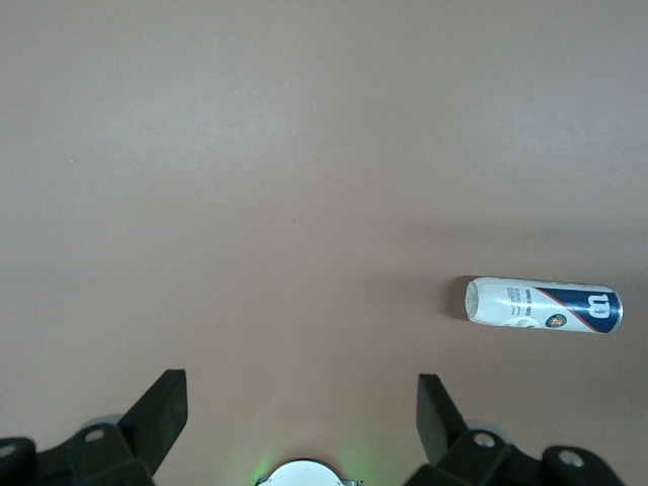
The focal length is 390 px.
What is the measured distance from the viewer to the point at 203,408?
2.293 feet

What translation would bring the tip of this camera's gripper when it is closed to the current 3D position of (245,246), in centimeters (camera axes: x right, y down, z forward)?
(-12.2, -6.3, 47.3)

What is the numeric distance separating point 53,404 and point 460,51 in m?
0.906

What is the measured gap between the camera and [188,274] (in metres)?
0.649

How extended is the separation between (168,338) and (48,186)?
312mm

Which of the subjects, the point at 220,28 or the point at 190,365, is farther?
the point at 190,365

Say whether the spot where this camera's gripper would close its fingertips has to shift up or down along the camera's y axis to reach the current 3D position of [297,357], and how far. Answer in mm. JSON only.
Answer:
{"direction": "down", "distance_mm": 128}

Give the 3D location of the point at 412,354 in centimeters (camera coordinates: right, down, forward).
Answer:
(14.6, 18.4, 66.9)

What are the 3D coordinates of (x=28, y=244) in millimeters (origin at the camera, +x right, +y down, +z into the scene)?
(-494, -4, 644)

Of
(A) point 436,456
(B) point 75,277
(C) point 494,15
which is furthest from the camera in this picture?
(B) point 75,277

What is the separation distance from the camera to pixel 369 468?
715mm

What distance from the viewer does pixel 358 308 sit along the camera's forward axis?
654 mm

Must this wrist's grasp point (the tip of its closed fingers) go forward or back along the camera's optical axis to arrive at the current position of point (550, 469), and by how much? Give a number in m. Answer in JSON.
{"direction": "back", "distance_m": 0.070}

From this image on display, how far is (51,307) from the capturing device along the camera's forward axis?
0.666m

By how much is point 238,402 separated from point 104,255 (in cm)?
34.0

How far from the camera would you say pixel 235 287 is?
0.651m

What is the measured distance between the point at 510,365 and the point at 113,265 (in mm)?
691

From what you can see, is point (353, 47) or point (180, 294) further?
point (180, 294)

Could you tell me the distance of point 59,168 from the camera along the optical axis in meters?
0.618

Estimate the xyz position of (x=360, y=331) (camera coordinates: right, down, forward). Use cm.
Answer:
(5.7, 14.2, 66.2)

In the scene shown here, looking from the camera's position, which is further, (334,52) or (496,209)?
(496,209)

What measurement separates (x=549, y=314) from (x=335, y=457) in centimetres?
44.4

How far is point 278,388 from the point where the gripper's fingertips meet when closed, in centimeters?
56.0

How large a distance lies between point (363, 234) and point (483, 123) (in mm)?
247

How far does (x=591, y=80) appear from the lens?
574mm

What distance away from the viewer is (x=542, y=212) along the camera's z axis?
0.617 metres

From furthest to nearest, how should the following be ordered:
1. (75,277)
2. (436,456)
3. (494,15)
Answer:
(75,277) → (494,15) → (436,456)
